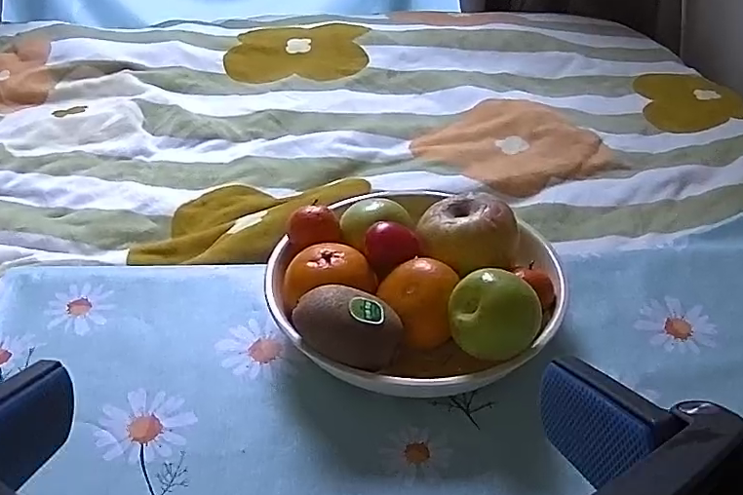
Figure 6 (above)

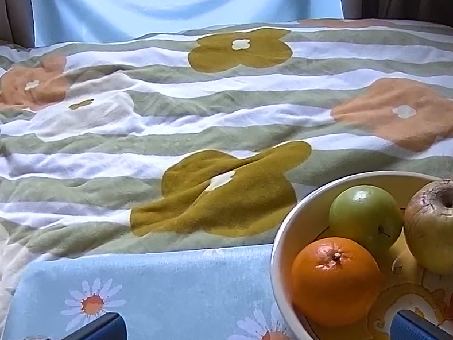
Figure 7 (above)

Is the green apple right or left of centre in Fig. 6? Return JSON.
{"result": "right"}

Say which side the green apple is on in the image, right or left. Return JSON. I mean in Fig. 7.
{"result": "right"}

